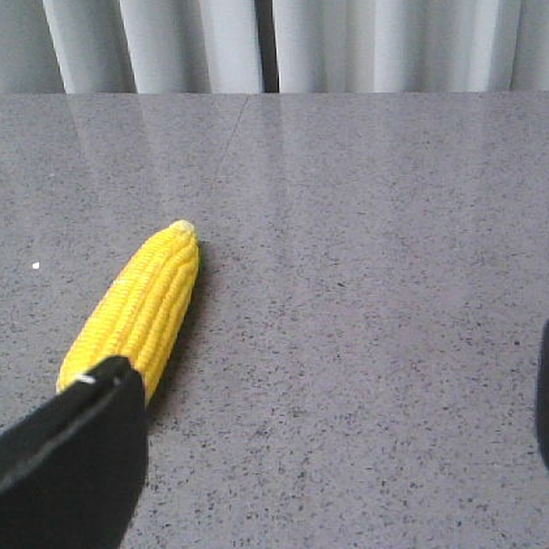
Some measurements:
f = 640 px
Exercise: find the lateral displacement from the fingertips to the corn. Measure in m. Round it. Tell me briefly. To be in line with the corn, the fingertips should slide 0.12 m left.
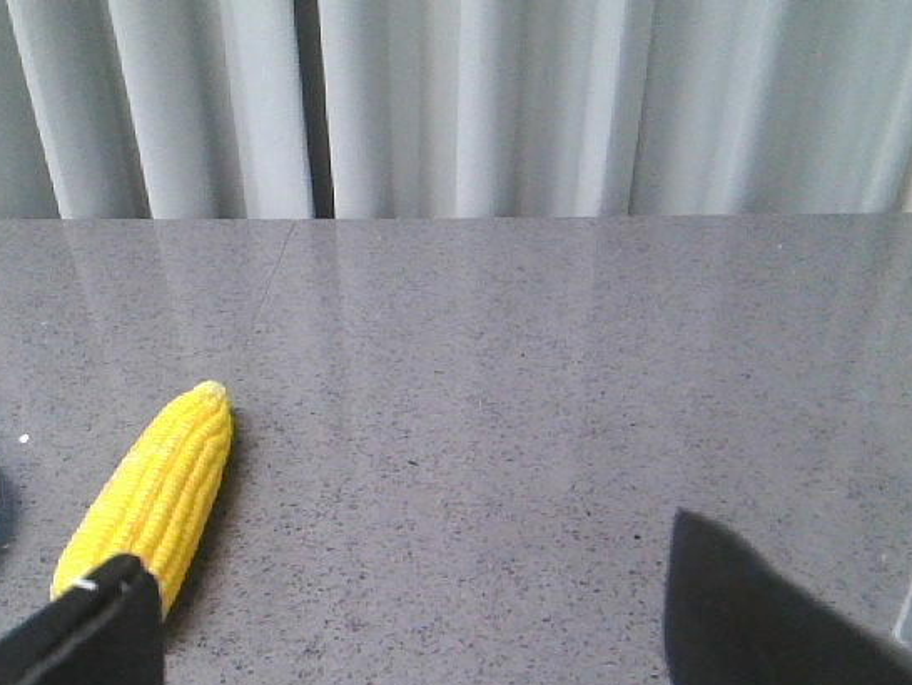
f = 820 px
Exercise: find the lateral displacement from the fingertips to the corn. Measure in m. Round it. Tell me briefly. To be in line with the corn, the fingertips should slide 0.12 m left.
